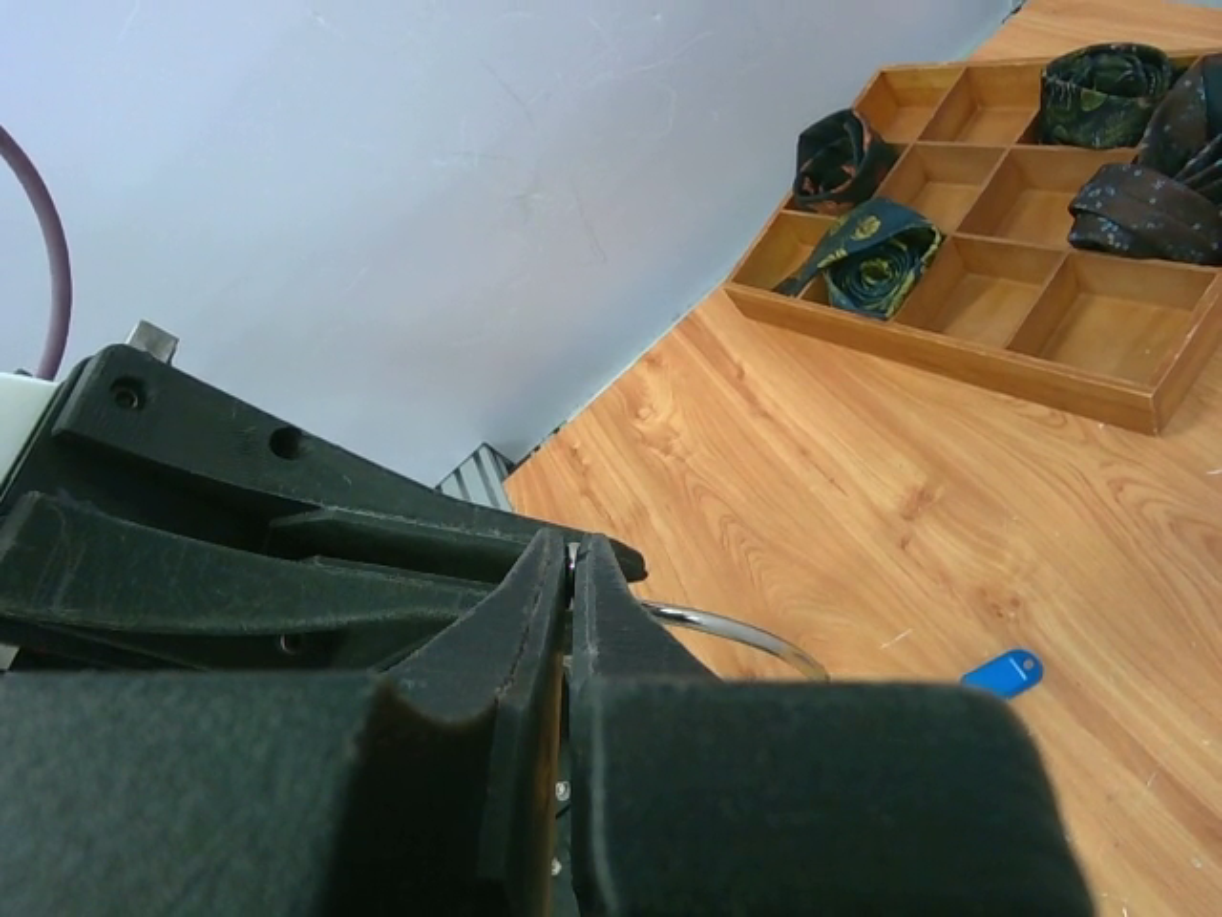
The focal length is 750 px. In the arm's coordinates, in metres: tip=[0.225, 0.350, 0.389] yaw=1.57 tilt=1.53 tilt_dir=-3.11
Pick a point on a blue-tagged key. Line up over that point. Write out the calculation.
Blue-tagged key: at (1016, 669)
Going straight down, the gripper lands at: (976, 842)
Gap right in the image ≈ 0.048 m
Gap up in the image ≈ 0.083 m
Image right, in the arm's axes = (cos(yaw), sin(yaw)) = (cos(1.57), sin(1.57)) = (0.001, 1.000)
Image up, in the arm's axes = (-sin(yaw), cos(yaw)) = (-1.000, 0.001)
Move = gap right × image right + gap up × image up = 0.048 × (0.001, 1.000) + 0.083 × (-1.000, 0.001) = (-0.083, 0.048) m
New position = tip + move = (0.225, 0.350) + (-0.083, 0.048) = (0.142, 0.398) m
Length of the move = √((-0.083)² + 0.048²) = 0.096 m
Lined up already (within 0.02 m)? 0.096 ≥ 0.02, so no
